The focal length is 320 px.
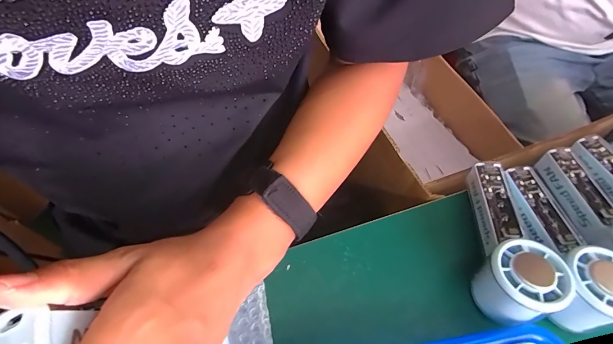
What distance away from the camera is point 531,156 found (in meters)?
0.403

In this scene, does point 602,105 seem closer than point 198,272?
No

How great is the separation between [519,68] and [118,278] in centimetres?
81.2

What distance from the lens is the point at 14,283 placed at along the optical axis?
0.433ft

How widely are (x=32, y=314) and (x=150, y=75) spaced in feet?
0.430

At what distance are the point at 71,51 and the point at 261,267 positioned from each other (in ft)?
0.556

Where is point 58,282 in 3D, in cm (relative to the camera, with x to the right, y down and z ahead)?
(-11.0, 4.9, 14.4)

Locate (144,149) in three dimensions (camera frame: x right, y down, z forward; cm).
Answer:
(-13.4, -1.9, 26.7)

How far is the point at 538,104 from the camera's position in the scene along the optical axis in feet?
2.140

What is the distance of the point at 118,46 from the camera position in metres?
0.165

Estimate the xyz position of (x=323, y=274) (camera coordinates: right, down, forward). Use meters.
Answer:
(0.016, 0.096, 0.302)

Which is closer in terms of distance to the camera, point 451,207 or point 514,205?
point 514,205

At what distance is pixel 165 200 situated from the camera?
30.3 centimetres

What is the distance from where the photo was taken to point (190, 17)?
16.5 centimetres

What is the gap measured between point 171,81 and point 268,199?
3.83 inches

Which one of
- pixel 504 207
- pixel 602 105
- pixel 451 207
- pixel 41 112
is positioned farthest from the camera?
pixel 602 105

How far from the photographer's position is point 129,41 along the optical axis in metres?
0.163

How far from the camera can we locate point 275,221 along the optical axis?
0.229 meters

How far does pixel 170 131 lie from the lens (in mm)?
262

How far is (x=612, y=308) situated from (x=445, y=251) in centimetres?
12.6

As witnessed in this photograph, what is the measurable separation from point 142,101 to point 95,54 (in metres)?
0.054

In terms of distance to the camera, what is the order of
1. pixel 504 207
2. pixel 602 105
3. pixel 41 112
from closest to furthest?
pixel 41 112, pixel 504 207, pixel 602 105

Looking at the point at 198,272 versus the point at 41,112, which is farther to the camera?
the point at 41,112
